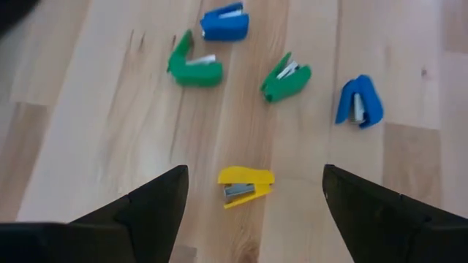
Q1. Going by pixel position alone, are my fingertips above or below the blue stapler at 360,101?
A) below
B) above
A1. A)

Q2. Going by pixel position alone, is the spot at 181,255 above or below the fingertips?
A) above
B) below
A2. B)

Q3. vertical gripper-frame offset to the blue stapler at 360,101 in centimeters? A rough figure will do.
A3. up 2 centimetres

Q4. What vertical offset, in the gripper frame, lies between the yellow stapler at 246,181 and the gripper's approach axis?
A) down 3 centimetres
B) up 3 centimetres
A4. A)

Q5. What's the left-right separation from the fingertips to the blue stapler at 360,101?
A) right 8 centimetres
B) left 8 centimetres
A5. A)

